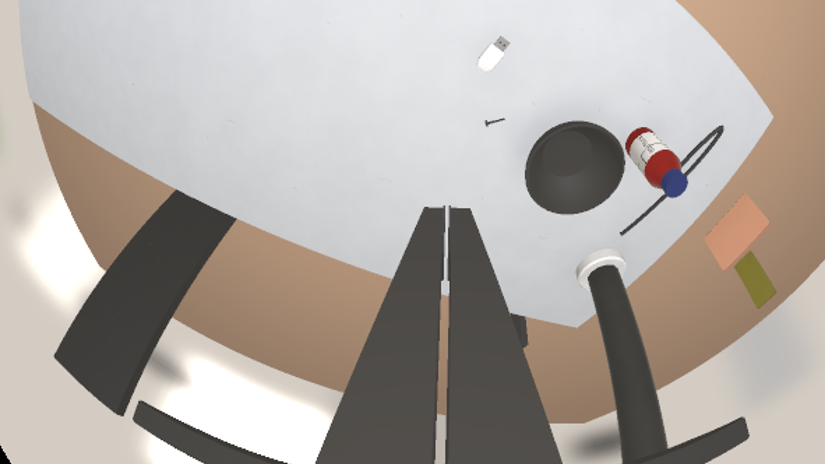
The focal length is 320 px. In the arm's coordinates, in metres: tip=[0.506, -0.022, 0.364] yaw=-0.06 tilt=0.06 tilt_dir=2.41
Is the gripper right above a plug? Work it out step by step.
Plug: pixel (493, 55)
Going straight down, the gripper lands at: (462, 52)
Gap right in the image ≈ 0.032 m
Gap up in the image ≈ 0.001 m
Image right, in the arm's axes = (cos(yaw), sin(yaw)) = (cos(-0.06), sin(-0.06)) = (0.998, -0.060)
Image up, in the arm's axes = (-sin(yaw), cos(yaw)) = (0.060, 0.998)
Move = gap right · image right + gap up · image up = 0.032 · (0.998, -0.060) + 0.001 · (0.060, 0.998) = (0.032, -0.001) m
New position = tip + move = (0.506, -0.022) + (0.032, -0.001) = (0.538, -0.023) m
Length of the move = √(0.032² + (-0.001)²) = 0.032 m
Lined up (within 0.02 m)? 0.032 ≥ 0.02, so no
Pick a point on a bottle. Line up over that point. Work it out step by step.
Bottle: pixel (656, 162)
Going straight down, the gripper lands at: (462, 52)
Gap right in the image ≈ 0.219 m
Gap up in the image ≈ -0.078 m
Image right, in the arm's axes = (cos(yaw), sin(yaw)) = (cos(-0.06), sin(-0.06)) = (0.998, -0.060)
Image up, in the arm's axes = (-sin(yaw), cos(yaw)) = (0.060, 0.998)
Move = gap right · image right + gap up · image up = 0.219 · (0.998, -0.060) + (-0.078) · (0.060, 0.998) = (0.214, -0.091) m
New position = tip + move = (0.506, -0.022) + (0.214, -0.091) = (0.720, -0.113) m
Length of the move = √(0.214² + (-0.091)²) = 0.233 m
Lined up already (within 0.02 m)? 0.233 ≥ 0.02, so no
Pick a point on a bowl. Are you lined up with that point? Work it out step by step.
Bowl: pixel (574, 168)
Going straight down, the gripper lands at: (462, 52)
Gap right in the image ≈ 0.149 m
Gap up in the image ≈ -0.132 m
Image right, in the arm's axes = (cos(yaw), sin(yaw)) = (cos(-0.06), sin(-0.06)) = (0.998, -0.060)
Image up, in the arm's axes = (-sin(yaw), cos(yaw)) = (0.060, 0.998)
Move = gap right · image right + gap up · image up = 0.149 · (0.998, -0.060) + (-0.132) · (0.060, 0.998) = (0.141, -0.141) m
New position = tip + move = (0.506, -0.022) + (0.141, -0.141) = (0.647, -0.163) m
Length of the move = √(0.141² + (-0.141)²) = 0.199 m
Lined up (within 0.02 m)? 0.199 ≥ 0.02, so no
